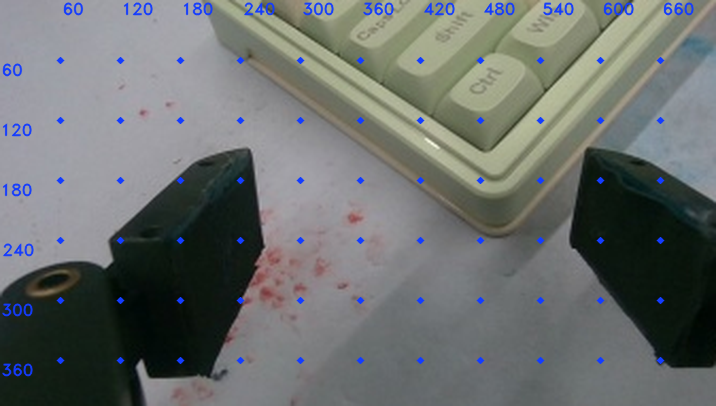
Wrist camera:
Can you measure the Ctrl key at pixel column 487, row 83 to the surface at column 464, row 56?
As the crow flies, the Ctrl key at pixel column 487, row 83 to the surface at column 464, row 56 is 1.2 centimetres.

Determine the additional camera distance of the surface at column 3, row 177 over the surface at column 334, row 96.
The depth offset of the surface at column 3, row 177 relative to the surface at column 334, row 96 is 6.5 centimetres.

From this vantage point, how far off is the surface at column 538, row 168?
Seen from the camera, the surface at column 538, row 168 lies at a depth of 10.8 centimetres.

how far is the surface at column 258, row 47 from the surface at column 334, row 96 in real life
The 3D distance between the surface at column 334, row 96 and the surface at column 258, row 47 comes to 4.5 centimetres.

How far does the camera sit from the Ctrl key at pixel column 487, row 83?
Along the camera's viewing axis, the Ctrl key at pixel column 487, row 83 is 11.0 centimetres out.

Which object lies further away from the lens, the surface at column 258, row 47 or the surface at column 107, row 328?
Given the surface at column 258, row 47 and the surface at column 107, row 328, the farther one from the lens is the surface at column 258, row 47.

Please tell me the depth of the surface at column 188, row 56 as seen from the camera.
The surface at column 188, row 56 has a depth from the camera of 20.2 centimetres.

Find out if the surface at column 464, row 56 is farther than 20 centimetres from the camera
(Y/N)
N

